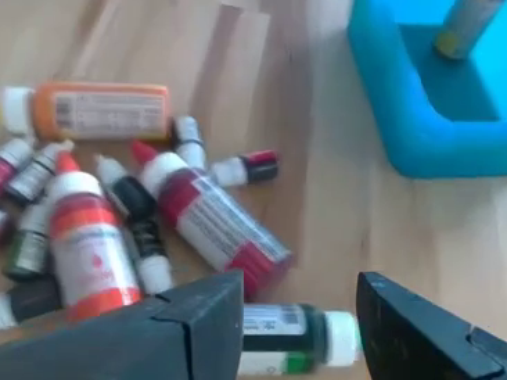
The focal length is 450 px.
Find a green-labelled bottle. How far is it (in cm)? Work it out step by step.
Position in the image: (290, 336)
Endpoints: (300, 304), (300, 373)
Size in the image = 373 - 304 = 69 px
Real size ≈ 3.3 cm
Distance = focal length × real size / size in the image = 450 × 3.3 / 69 = 21.5 cm
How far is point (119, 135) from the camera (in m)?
0.280
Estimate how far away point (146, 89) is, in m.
0.277
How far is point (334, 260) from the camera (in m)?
0.275
